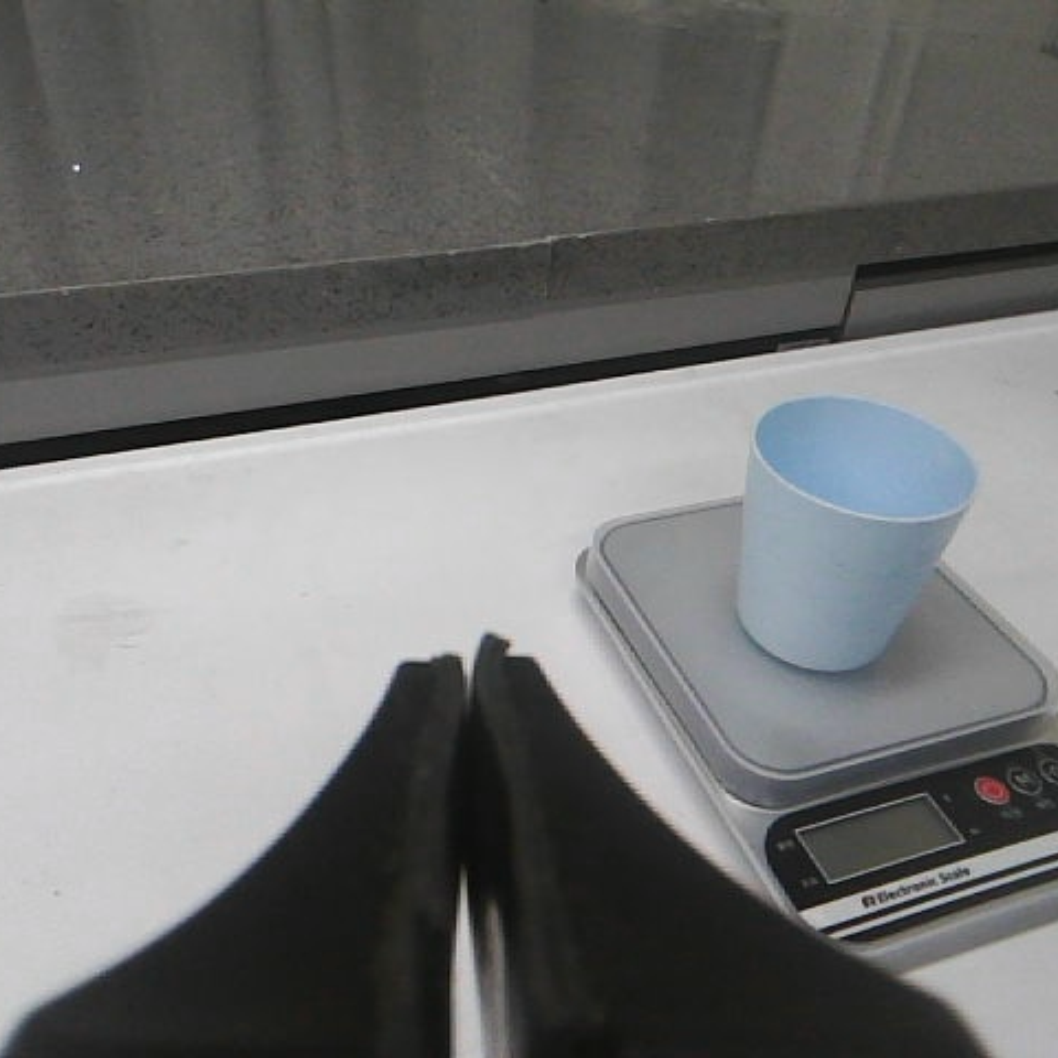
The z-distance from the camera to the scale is 39 centimeters.
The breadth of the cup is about 7 centimeters.
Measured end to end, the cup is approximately 10 centimeters.
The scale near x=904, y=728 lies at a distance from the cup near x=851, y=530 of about 9 centimeters.
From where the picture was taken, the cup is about 35 centimeters away.
